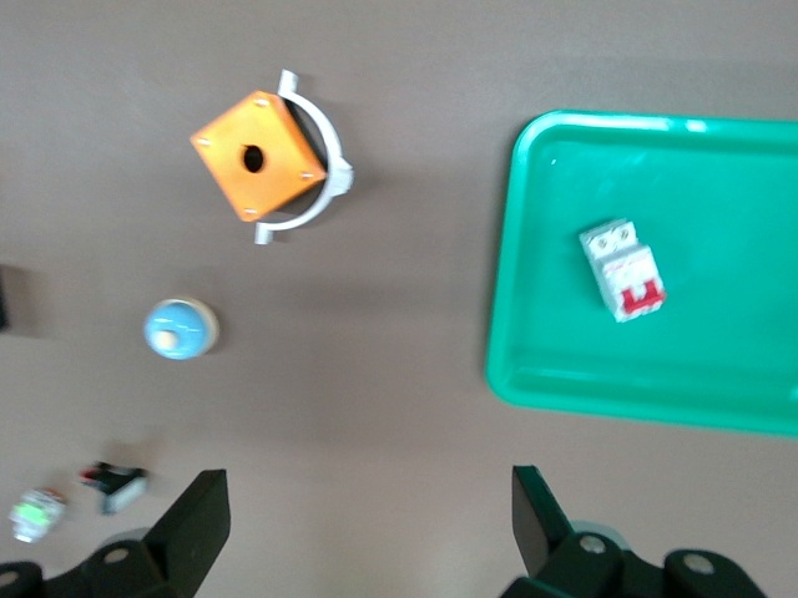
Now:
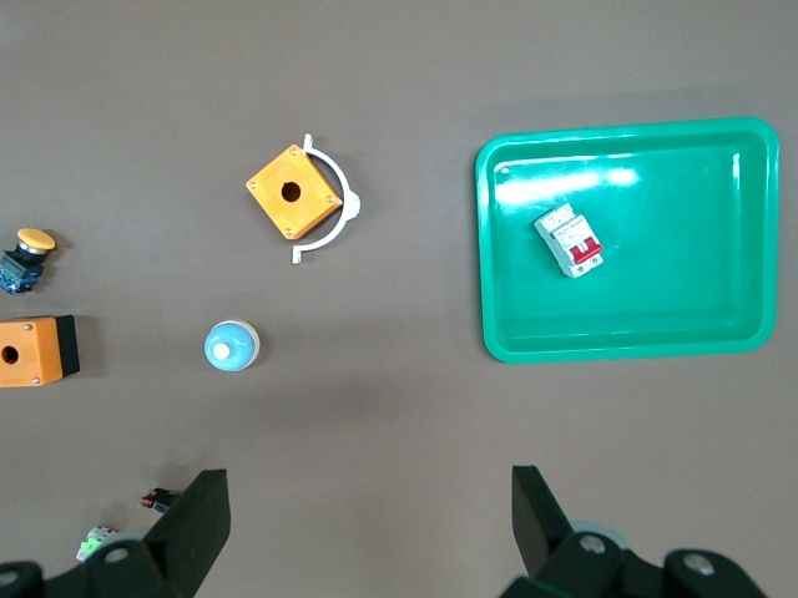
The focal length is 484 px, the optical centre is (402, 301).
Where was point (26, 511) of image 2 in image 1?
out of view
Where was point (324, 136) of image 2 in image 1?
[313, 74]
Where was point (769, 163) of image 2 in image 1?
out of view
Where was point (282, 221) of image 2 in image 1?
[240, 196]
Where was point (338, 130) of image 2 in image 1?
[332, 67]
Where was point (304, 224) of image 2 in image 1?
[269, 205]
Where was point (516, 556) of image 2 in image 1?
[484, 590]
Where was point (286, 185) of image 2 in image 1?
[247, 148]
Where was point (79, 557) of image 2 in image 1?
[19, 523]
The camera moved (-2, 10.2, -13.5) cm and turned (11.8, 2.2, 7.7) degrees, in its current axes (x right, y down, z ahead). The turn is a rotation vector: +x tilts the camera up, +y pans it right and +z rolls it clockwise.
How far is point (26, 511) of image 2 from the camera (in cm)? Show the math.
Same point in image 1: out of view, so can't triangulate
Estimated depth ≈ 65.4 cm
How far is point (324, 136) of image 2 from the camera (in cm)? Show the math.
Same point in image 1: (313, 74)
Lens distortion: small
Without the rotation = (313, 74) rotated by (-11.8, -2.2, -7.7) degrees = (279, 199)
Disparity in y = 199 - 136 = 63 px
Pixels from centre = 199 - 301 = -102 px
Depth = (focal length · move down - pixels from centre · move ahead) / disparity = (484 · 10.2 - (-102) · (-13.5)) / 63 = (4936.8 - 1377) / 63 = 3559.8 / 63 = 56.5 cm
